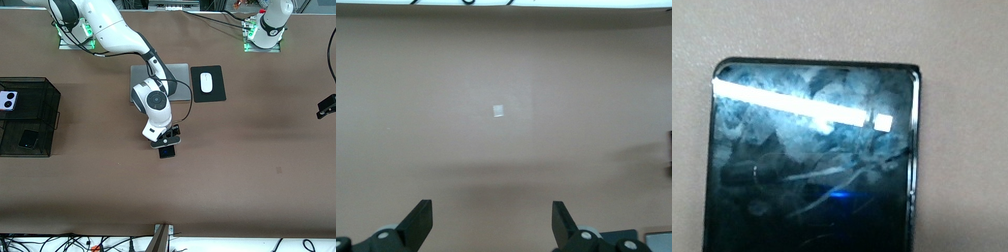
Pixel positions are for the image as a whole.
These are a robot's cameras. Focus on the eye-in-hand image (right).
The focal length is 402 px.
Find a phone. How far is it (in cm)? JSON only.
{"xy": [810, 212], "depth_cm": 13.4}
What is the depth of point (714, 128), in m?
0.137
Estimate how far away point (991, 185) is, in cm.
14.6
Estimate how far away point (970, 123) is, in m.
0.147
